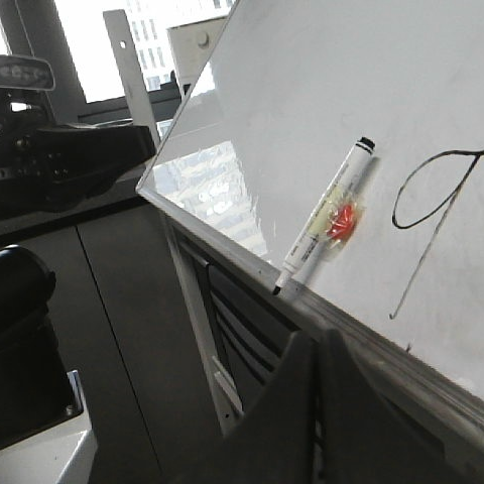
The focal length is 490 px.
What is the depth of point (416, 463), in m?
0.063
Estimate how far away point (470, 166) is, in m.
0.318
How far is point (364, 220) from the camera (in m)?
0.372
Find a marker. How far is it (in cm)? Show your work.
Position in the image: (345, 182)
Endpoints: (277, 294), (371, 141)
Span in pixels = √((371 - 277)² + (294 - 141)²) = 180 px
Actual span ≈ 14.5 cm
Depth = focal length × actual span / span in pixels = 490 × 14.5 / 180 = 39.5 cm
